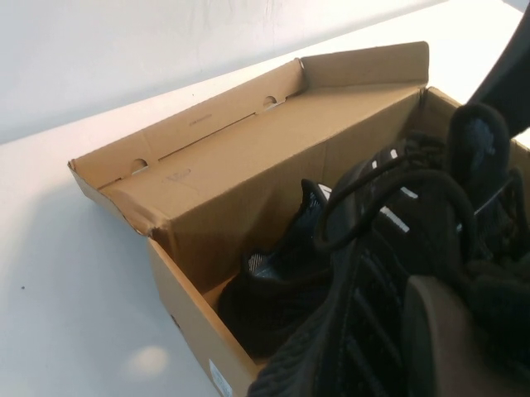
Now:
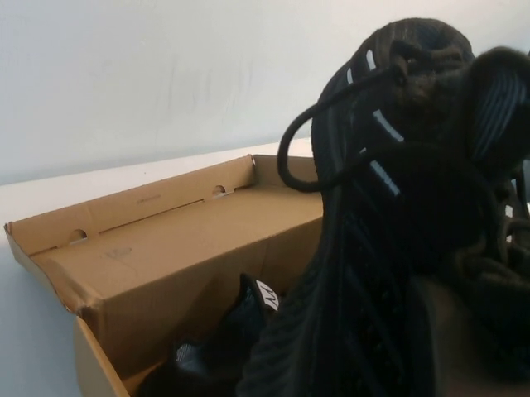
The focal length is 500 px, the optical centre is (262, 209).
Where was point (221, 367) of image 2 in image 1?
[294, 272]
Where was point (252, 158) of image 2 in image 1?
[300, 61]
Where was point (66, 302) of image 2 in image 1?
[136, 226]
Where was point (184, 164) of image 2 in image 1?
[230, 79]
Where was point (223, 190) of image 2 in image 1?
[274, 101]
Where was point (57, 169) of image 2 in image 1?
[108, 103]
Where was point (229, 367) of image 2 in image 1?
[302, 272]
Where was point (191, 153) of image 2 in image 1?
[236, 67]
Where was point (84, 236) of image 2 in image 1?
[145, 164]
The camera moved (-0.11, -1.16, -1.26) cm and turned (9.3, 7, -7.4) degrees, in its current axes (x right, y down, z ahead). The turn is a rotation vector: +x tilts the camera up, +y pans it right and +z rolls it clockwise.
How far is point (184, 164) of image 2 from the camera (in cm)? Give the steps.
Match in image 1: (230, 79)
Lens distortion: small
With the camera's turn undone = (230, 79) rotated by (-9.3, -7, 7.4) degrees = (181, 155)
Parallax in y = 155 − 164 = -9 px, too small to triangulate
Estimated depth ≈ 75.2 cm
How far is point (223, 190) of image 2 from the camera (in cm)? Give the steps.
Match in image 1: (274, 101)
Lens distortion: small
With the camera's turn undone = (274, 101) rotated by (-9.3, -7, 7.4) degrees = (222, 182)
Parallax in y = 182 − 190 = -8 px, too small to triangulate
Estimated depth ≈ 69.0 cm
